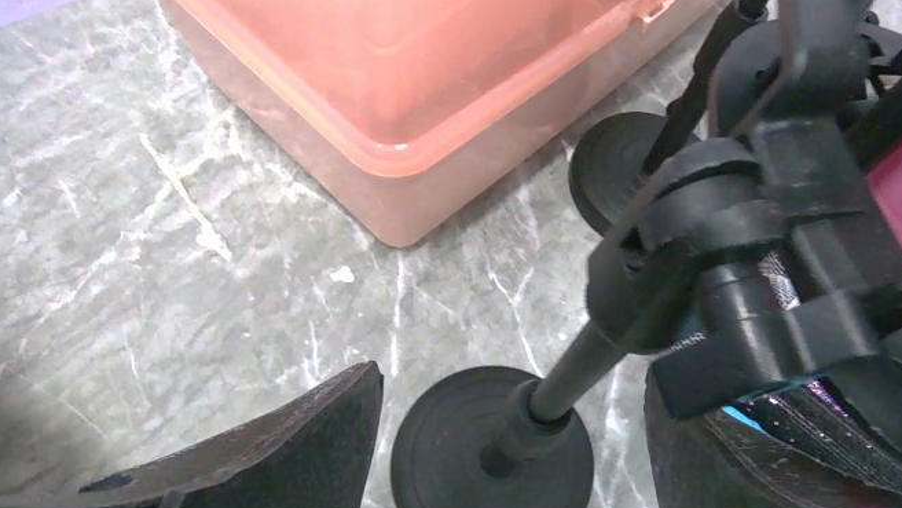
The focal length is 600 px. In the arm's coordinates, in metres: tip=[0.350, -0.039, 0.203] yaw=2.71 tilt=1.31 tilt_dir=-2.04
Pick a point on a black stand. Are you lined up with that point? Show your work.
Black stand: pixel (492, 466)
Spot straight below the gripper: (472, 482)
Offset right in the image: about 0.008 m
Offset up in the image: about 0.006 m
Image right, in the arm's axes = (cos(yaw), sin(yaw)) = (cos(2.71), sin(2.71)) = (-0.908, 0.418)
Image up, in the arm's axes = (-sin(yaw), cos(yaw)) = (-0.418, -0.908)
Move = offset right * image right + offset up * image up = 0.008 * (-0.908, 0.418) + 0.006 * (-0.418, -0.908) = (-0.010, -0.002) m
Goal = tip + move = (0.350, -0.039) + (-0.010, -0.002) = (0.340, -0.041) m
Distance to move = sqrt((-0.010)^2 + (-0.002)^2) = 0.010 m
Lined up (within 0.02 m)? 0.010 < 0.02, so yes
